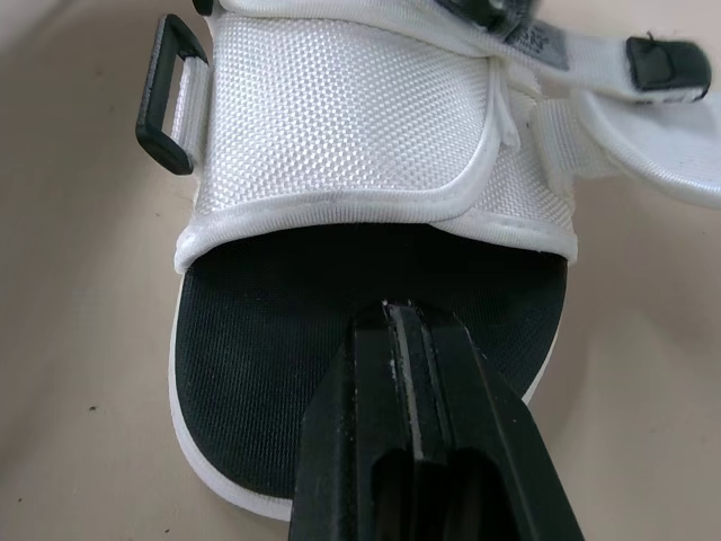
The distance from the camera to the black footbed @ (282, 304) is 0.101 metres.
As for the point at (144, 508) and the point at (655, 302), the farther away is the point at (655, 302).
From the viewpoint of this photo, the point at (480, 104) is 0.102 metres away.
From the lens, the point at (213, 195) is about 0.091 metres away.
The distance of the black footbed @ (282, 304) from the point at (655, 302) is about 0.109 metres.
